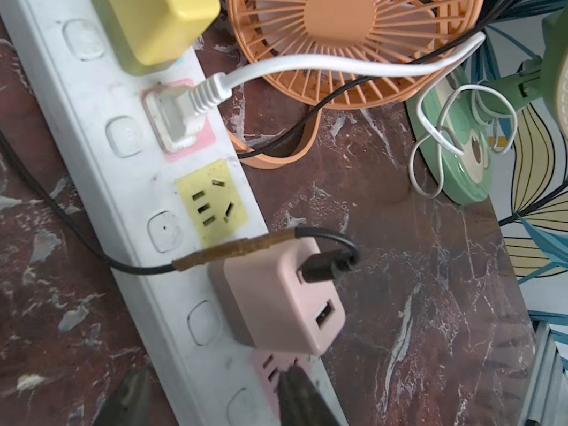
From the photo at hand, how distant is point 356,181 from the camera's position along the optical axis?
1.116 feet

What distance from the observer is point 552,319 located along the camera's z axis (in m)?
0.697

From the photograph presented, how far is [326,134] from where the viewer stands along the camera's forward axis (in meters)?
0.318

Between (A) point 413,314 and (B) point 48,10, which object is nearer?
(B) point 48,10

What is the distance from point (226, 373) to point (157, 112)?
0.373 feet

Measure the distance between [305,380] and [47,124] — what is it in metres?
0.139

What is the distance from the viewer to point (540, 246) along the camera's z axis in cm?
67.4

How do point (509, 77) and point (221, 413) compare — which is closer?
point (221, 413)

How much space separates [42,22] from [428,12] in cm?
18.5

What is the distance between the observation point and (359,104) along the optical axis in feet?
0.799

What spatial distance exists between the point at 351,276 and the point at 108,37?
241 millimetres

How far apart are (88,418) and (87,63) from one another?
5.49 inches

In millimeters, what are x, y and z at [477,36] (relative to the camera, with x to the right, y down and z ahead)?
(94, -84, 196)

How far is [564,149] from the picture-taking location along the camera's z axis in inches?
24.35

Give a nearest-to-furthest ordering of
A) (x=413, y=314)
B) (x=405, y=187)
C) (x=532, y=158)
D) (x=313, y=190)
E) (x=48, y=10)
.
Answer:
(x=48, y=10)
(x=313, y=190)
(x=413, y=314)
(x=405, y=187)
(x=532, y=158)

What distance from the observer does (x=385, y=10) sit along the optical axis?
0.200m

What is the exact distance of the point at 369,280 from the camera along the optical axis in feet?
1.073

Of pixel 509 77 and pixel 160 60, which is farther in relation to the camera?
pixel 509 77

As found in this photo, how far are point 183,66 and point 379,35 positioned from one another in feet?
0.371

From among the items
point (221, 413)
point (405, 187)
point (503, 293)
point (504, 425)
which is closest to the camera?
point (221, 413)

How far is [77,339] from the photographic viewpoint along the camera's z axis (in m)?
0.145

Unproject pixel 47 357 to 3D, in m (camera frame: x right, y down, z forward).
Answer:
(-0.096, 0.055, 0.135)

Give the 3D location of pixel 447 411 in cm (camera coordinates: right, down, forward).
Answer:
(14.3, 16.7, 38.5)
